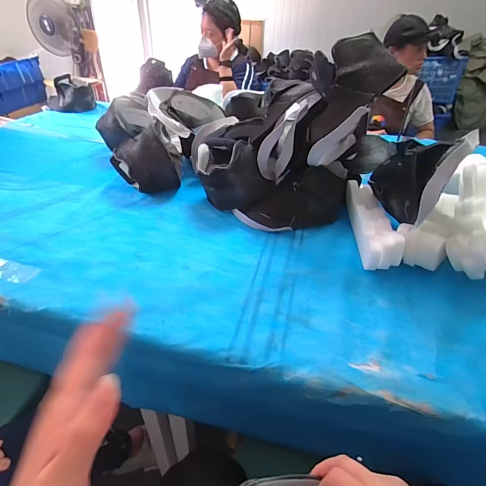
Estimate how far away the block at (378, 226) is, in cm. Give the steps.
Opposite edges: (355, 181), (380, 269)
Actual size ≈ 20.5 cm
Size in the image = sqrt((380 - 355)^2 + (269 - 181)^2) = 91 px
Focal length ≈ 320 px
Depth = focal length * actual size / size in the image = 320 * 20.5 / 91 = 72.1 cm
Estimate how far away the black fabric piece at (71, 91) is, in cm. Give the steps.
Opposite edges: (47, 102), (96, 102)
Actual size ≈ 22.6 cm
Size in the image = 96 - 47 = 49 px
Depth = focal length * actual size / size in the image = 320 * 22.6 / 49 = 147.6 cm
